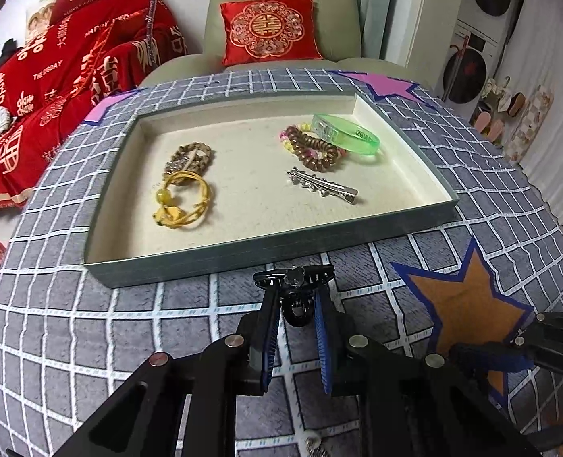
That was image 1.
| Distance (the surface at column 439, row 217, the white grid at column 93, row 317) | 28.7 cm |
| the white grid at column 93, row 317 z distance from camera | 13.5 cm |
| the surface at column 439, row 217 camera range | 18.2 cm |
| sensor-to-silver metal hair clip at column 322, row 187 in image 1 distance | 20.8 cm |
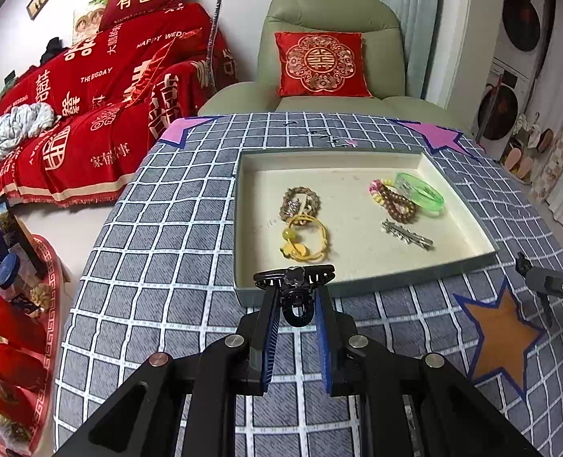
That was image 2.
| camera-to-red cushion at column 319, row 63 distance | 90.0 cm |
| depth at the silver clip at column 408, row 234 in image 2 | 25.6 cm |
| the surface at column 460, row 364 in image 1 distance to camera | 11.2 cm |
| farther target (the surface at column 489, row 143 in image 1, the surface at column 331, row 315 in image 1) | the surface at column 489, row 143 in image 1 |
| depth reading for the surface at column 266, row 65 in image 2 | 104.2 cm |
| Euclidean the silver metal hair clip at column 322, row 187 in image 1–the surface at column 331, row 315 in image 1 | 13.5 cm |
